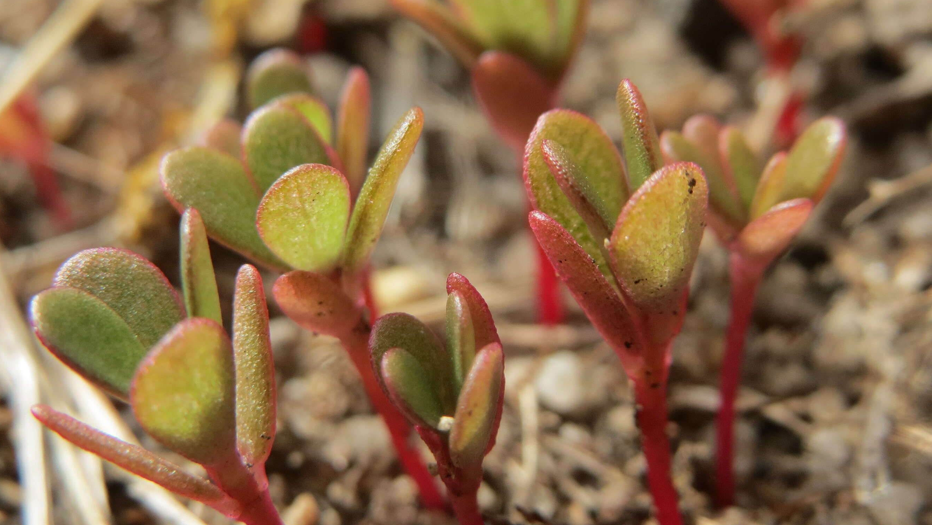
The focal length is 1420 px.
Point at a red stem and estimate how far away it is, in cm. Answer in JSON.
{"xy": [733, 369], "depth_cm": 8.1}
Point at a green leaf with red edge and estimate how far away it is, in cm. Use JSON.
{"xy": [253, 369], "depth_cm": 6.7}
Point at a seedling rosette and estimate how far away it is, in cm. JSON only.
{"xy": [622, 257], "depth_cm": 6.7}
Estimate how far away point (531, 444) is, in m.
0.090
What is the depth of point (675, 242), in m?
0.066
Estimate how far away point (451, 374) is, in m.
0.070
